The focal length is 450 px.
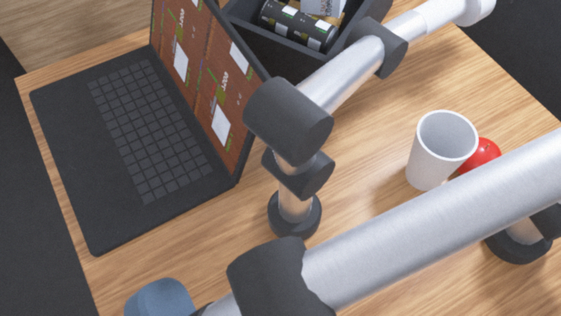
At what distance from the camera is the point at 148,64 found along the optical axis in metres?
0.786

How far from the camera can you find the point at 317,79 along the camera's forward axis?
0.449 metres

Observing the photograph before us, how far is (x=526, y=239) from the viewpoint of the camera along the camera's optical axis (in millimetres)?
587

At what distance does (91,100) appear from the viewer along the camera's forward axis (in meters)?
0.747

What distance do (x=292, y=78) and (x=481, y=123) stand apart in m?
0.325

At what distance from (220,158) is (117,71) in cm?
26.2

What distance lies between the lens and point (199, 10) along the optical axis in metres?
0.617

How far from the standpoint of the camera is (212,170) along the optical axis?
680 millimetres

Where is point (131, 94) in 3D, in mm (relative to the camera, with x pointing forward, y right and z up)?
(754, -252, 106)

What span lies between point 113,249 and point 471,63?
2.220ft

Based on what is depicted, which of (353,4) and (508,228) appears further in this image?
(353,4)

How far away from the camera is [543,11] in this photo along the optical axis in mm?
879

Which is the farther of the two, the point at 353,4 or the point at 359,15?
the point at 353,4

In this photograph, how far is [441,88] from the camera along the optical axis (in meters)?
0.778

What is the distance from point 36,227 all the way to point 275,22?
1.067 metres

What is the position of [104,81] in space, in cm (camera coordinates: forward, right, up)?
(76.7, -30.3, 13.2)

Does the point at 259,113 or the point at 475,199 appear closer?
the point at 475,199
